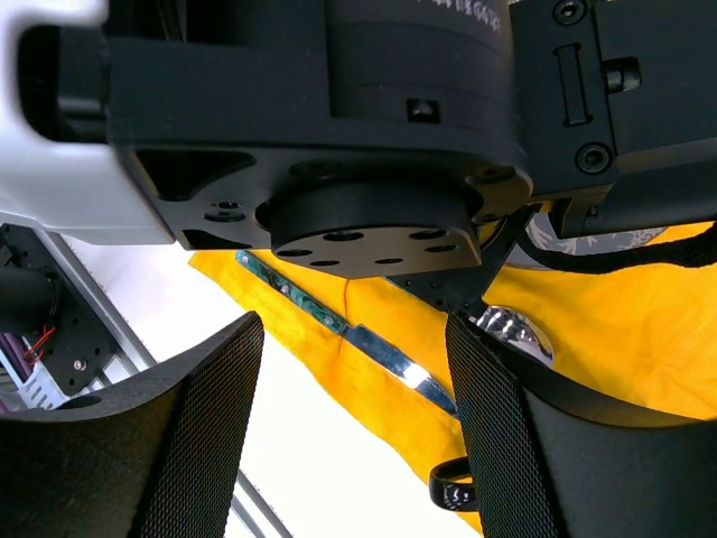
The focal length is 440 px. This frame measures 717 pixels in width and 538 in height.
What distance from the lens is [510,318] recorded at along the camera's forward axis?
0.989ft

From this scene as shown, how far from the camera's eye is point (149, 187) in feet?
0.199

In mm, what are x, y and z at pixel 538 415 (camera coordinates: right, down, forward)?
(30, 24, 72)

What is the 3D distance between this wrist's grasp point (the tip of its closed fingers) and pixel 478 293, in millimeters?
102

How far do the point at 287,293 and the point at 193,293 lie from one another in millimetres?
97

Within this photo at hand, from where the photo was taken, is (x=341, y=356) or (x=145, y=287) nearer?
(x=341, y=356)

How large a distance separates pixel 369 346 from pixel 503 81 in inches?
11.23

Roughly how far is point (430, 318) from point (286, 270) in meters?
0.126

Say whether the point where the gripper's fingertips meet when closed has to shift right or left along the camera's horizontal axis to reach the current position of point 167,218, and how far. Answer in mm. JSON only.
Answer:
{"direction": "left", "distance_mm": 30}

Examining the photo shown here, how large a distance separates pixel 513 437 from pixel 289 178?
0.209 ft

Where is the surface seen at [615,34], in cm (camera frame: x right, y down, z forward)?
(6.0, -5.5, 10.2)

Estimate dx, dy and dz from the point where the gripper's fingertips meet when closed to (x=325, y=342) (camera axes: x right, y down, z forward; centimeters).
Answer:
(-2.5, 4.1, 20.1)

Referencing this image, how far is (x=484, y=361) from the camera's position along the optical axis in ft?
0.339

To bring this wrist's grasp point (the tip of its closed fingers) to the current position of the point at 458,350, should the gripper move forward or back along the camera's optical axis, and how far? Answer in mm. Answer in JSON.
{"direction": "back", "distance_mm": 19}

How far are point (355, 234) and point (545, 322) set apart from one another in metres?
0.267

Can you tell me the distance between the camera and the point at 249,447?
0.363 m

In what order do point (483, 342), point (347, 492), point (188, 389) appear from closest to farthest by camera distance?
point (188, 389) < point (483, 342) < point (347, 492)

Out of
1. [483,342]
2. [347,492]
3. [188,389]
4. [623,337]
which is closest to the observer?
[188,389]

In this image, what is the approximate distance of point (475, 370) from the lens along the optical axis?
112 mm

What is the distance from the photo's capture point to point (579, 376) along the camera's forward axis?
0.293 m

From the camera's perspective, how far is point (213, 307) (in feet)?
1.269

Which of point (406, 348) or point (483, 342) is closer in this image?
point (483, 342)

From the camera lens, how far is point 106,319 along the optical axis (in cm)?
41.4

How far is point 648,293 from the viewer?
29.0 centimetres

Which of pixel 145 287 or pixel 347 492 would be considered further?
pixel 145 287

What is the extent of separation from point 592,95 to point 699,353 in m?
0.256

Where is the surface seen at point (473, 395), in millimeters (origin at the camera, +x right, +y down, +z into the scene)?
(29, 33, 113)
